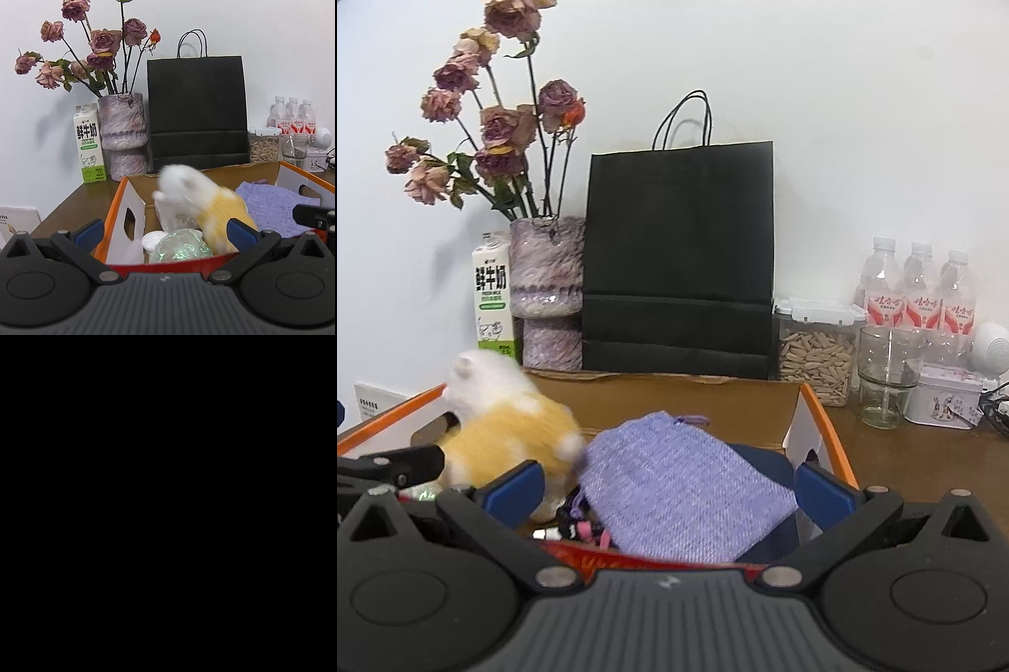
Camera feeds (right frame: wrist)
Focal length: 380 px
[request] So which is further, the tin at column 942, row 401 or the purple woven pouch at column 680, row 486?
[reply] tin
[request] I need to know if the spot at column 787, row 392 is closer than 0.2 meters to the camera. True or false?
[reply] false
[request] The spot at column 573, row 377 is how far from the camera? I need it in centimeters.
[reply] 37.4
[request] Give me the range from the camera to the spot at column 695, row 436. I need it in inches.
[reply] 10.5
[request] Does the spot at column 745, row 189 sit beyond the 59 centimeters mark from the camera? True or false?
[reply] false
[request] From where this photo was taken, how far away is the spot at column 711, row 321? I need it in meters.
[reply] 0.481
